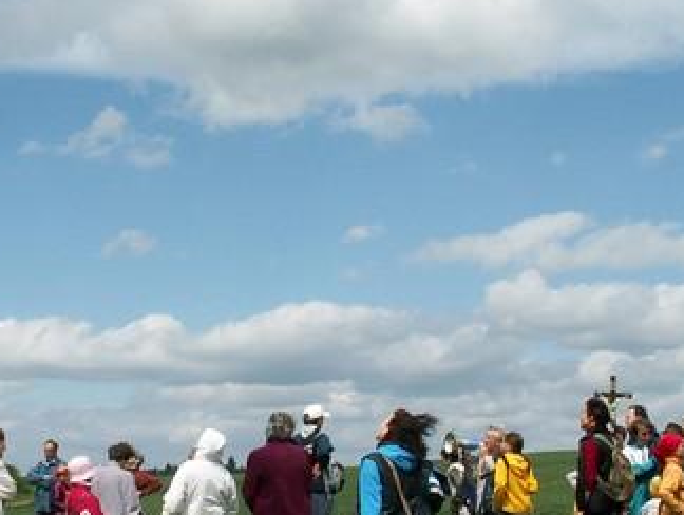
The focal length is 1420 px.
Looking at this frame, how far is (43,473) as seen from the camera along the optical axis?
17.2 meters

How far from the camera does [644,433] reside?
1504cm

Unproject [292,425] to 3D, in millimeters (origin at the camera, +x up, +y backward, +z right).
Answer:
(-1473, -12461, -434)

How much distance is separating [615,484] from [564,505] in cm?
1972

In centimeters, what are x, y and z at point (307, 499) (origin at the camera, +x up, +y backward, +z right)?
(-206, -1208, -30)

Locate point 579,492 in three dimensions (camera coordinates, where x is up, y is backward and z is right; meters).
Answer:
(-2.35, -14.17, 2.37)

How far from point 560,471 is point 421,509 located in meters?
36.8

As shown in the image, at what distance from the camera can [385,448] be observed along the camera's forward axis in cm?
989

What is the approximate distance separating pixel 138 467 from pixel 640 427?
556 centimetres

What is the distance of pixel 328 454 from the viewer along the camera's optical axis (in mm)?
14615

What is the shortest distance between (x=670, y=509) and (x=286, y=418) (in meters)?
3.78

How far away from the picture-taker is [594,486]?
1390cm

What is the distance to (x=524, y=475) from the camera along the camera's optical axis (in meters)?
14.8

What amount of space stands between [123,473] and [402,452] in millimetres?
5247

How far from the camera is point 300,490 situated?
11991mm

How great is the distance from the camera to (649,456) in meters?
15.0

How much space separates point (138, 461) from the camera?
15827 mm
